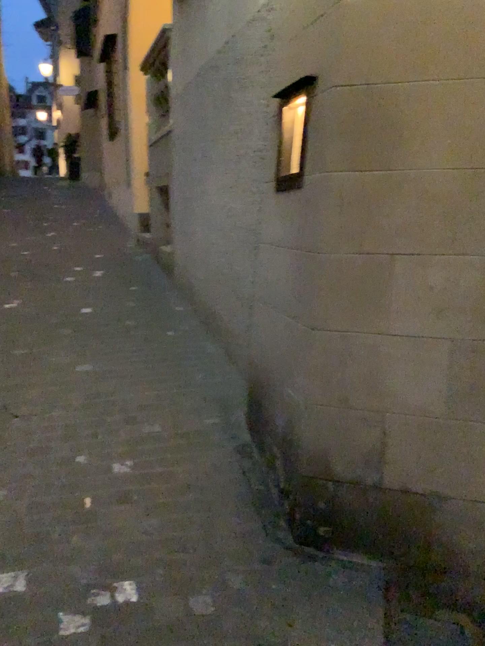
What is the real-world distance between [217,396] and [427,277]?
170cm

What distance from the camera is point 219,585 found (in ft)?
6.37

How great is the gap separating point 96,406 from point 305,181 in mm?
1842

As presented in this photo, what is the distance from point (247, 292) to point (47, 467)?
142 centimetres

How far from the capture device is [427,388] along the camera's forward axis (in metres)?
2.00

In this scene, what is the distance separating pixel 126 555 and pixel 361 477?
0.95 m

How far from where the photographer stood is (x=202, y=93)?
13.1 ft

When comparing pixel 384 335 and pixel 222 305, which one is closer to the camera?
pixel 384 335

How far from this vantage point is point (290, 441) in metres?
2.39

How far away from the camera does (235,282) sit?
346 cm

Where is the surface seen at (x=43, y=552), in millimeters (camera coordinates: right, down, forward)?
(-746, 891, 2023)

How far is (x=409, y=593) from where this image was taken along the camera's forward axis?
2.10 m

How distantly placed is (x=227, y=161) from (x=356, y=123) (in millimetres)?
1603

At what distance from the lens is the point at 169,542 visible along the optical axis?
2.13m

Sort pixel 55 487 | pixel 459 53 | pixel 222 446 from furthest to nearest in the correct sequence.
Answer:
pixel 222 446 > pixel 55 487 > pixel 459 53

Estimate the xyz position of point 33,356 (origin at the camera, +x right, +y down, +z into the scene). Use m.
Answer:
(-1.47, 0.28, 3.80)

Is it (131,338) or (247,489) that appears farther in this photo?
(131,338)

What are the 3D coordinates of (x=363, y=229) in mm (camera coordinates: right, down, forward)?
(458, -324, 2018)

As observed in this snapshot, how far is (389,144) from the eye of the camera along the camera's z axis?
1956 mm

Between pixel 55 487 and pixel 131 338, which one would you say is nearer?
pixel 55 487

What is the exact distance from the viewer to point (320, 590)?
76.9 inches

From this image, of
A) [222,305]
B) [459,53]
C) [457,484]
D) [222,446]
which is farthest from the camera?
[222,305]

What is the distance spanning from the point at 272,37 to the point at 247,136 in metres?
0.54
